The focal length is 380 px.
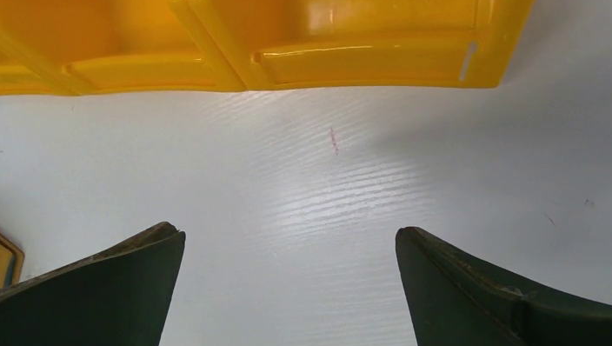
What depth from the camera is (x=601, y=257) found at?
20.2cm

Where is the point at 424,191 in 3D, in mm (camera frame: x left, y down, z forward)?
(-69, 11, 221)

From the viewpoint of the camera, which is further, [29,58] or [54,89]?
[54,89]

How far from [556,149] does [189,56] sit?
7.53 inches

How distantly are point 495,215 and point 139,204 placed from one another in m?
0.26

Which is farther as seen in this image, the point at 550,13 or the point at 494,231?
the point at 494,231

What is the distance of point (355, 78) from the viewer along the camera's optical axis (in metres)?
0.18

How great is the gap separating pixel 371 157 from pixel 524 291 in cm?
15.1

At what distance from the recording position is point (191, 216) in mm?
282

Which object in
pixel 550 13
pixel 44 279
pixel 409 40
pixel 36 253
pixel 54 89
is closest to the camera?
pixel 44 279

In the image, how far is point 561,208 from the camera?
0.20 metres

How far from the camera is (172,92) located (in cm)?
25.4

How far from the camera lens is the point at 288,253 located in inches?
10.43

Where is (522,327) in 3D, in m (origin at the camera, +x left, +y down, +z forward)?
(-0.039, 0.028, 0.068)

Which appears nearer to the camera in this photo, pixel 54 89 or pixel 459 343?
pixel 459 343

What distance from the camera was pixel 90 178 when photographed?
0.30m

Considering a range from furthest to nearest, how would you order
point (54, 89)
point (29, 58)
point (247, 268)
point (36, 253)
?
point (36, 253) → point (247, 268) → point (54, 89) → point (29, 58)

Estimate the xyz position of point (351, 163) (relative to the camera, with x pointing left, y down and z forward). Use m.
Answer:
(-0.028, -0.006, 0.230)

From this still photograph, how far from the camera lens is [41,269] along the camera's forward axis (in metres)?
0.36

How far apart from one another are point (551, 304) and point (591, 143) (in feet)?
0.53

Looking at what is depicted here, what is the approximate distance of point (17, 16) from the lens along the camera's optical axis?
0.612ft

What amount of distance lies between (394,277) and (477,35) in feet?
0.51

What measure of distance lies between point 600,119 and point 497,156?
0.154 feet
